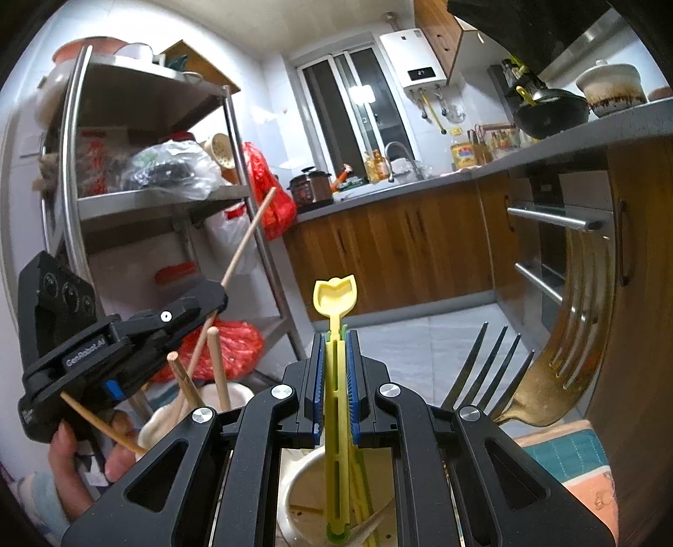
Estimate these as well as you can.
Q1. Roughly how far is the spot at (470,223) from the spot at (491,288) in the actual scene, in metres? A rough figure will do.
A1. 0.40

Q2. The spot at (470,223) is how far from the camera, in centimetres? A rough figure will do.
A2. 127

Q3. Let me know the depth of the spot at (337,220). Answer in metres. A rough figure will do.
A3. 1.47

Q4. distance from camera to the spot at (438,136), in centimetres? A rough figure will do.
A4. 162

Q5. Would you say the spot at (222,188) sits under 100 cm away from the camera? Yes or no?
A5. Yes

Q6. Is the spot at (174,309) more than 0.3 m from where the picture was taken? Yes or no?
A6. No

